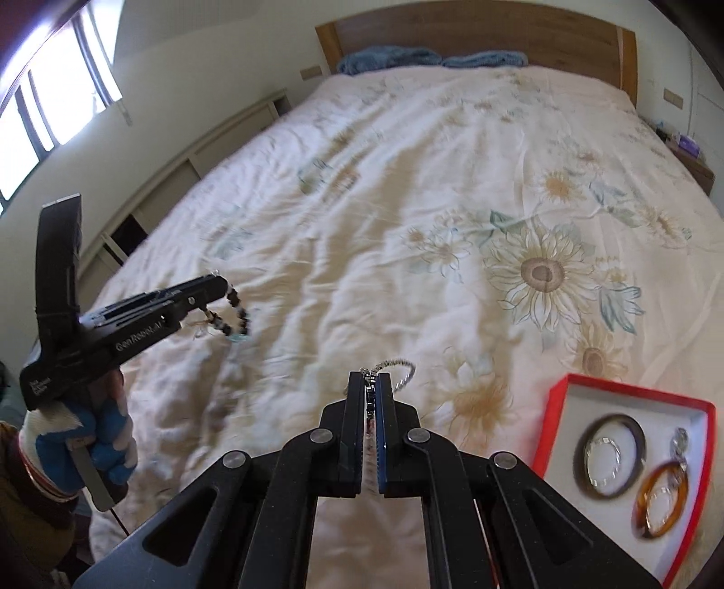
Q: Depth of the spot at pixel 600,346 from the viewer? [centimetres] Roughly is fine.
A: Around 19 centimetres.
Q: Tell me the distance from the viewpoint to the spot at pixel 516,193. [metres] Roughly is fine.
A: Around 0.33 metres.
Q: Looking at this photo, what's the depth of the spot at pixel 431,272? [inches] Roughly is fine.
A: Around 12 inches.
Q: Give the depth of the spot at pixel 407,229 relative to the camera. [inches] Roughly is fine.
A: Around 13 inches.
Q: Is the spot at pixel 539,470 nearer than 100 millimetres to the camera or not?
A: No.
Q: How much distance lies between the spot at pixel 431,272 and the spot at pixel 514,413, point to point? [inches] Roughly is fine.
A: Around 7 inches.
